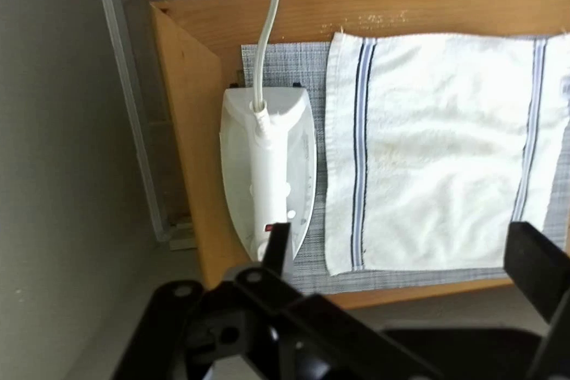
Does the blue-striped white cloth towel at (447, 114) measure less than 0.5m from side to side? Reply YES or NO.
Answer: YES
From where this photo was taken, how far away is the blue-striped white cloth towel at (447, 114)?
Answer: 50.4cm from the camera.
